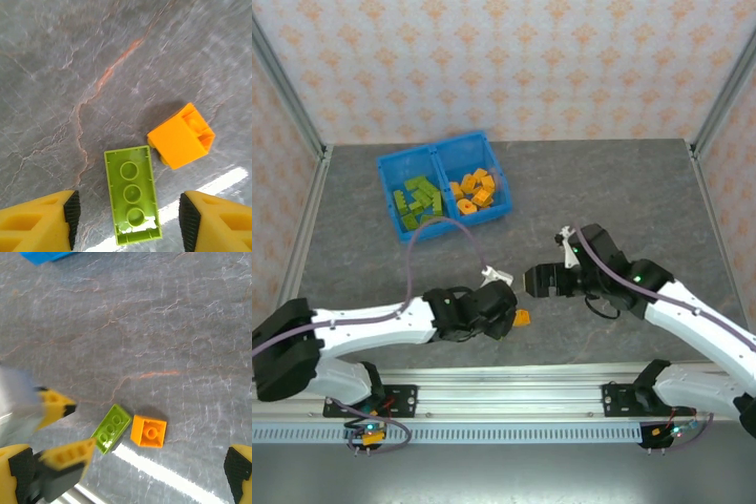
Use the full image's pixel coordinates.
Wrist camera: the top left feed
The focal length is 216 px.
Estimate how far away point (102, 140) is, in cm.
16.2
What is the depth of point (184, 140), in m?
0.140
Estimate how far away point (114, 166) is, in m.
0.150
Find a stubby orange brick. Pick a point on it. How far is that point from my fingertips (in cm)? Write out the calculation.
Where the fingertips would meet: at (129, 201), depth ≈ 9.4 cm
Stubby orange brick: at (181, 136), depth ≈ 14.0 cm
Forward = object depth - fingertip depth = 14.0 - 9.4 = 4.6 cm
Right of the fingertips ≈ 3.5 cm
Down from the fingertips ≈ -2.5 cm
Distance = √(forward² + right² + down²) = √(4.6² + 3.5² + (-2.5)²) = 6.3 cm
